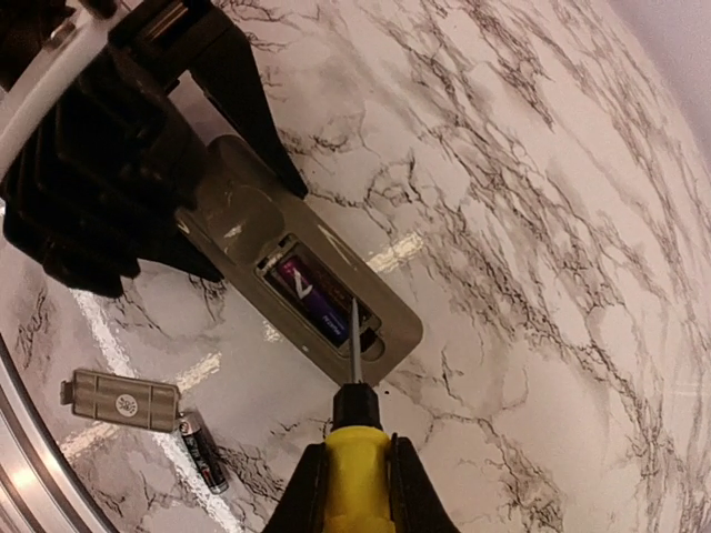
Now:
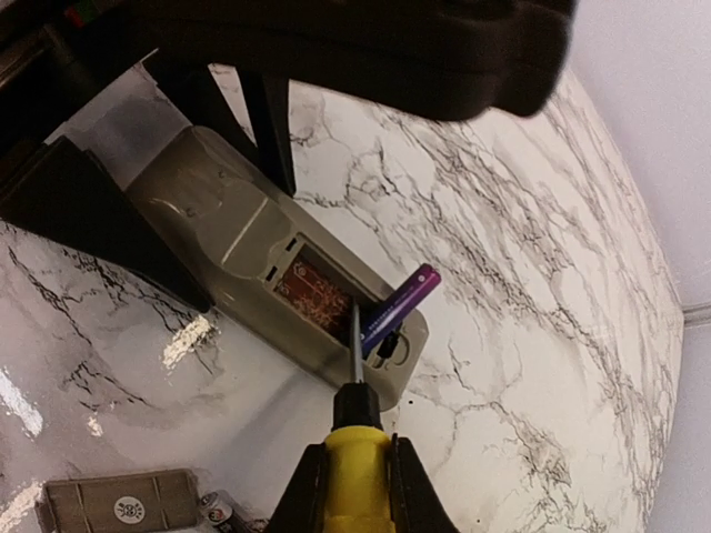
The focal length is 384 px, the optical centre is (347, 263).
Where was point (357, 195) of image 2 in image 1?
[377, 199]
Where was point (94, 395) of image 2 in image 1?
[126, 317]
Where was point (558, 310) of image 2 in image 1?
[590, 347]
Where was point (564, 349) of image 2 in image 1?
[589, 389]
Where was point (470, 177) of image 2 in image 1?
[510, 196]
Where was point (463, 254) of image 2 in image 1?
[482, 269]
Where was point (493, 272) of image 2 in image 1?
[515, 293]
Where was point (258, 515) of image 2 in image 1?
[222, 443]
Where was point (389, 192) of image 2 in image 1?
[411, 200]
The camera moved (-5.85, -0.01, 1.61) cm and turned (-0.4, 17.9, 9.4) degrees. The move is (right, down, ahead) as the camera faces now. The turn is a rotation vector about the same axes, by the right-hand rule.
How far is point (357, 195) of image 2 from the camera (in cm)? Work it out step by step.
In image 1: (377, 199)
Lens distortion: small
Without the rotation = (377, 199) rotated by (0.4, -17.9, -9.4) degrees = (244, 200)
Shift in x = 244 - 357 = -113 px
Pixels from centre = 244 - 347 = -103 px
Depth = (focal length * move right - pixels from centre * move ahead) / shift = (384 * (-5.85) - (-103) * 1.61) / (-113) = (-2246.4 - (-165.83)) / (-113) = -2080.57 / (-113) = 18.4 cm
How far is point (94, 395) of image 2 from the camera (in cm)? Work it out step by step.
In image 1: (126, 317)
Lens distortion: too large to triangulate
Depth by eye ≈ 10.8 cm
